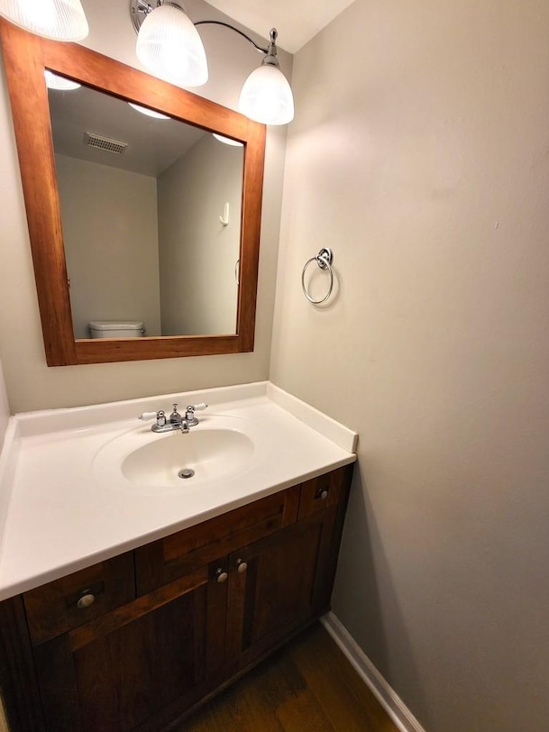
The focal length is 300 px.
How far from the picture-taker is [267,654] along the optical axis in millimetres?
1121

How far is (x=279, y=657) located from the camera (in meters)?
1.20

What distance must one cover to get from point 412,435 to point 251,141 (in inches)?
46.8

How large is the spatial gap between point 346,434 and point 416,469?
257 millimetres

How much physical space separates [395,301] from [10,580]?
107 centimetres

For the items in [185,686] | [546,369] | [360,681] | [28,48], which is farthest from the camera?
[360,681]

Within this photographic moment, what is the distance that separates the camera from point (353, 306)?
39.8 inches

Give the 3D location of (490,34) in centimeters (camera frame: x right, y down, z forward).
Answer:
(46, -70, 61)

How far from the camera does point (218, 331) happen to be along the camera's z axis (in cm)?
130

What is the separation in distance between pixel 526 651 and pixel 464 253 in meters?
0.93

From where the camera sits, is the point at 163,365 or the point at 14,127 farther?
the point at 163,365

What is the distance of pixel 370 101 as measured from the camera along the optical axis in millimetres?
874

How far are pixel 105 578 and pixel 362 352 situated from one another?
2.95ft

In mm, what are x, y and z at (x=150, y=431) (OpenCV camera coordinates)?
(-450, 235, 1108)

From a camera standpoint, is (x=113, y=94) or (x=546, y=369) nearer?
(x=546, y=369)

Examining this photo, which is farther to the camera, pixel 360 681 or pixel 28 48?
pixel 360 681

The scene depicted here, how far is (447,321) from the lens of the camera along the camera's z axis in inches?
29.8

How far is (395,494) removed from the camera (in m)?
0.95

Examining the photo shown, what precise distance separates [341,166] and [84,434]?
126 centimetres

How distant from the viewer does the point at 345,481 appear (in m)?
1.10

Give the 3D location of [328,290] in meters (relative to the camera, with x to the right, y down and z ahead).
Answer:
(0.20, -0.28, 1.10)

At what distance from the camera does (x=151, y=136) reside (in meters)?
1.00

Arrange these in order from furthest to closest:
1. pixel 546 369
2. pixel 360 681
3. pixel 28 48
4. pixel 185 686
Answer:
pixel 360 681 > pixel 185 686 > pixel 28 48 > pixel 546 369
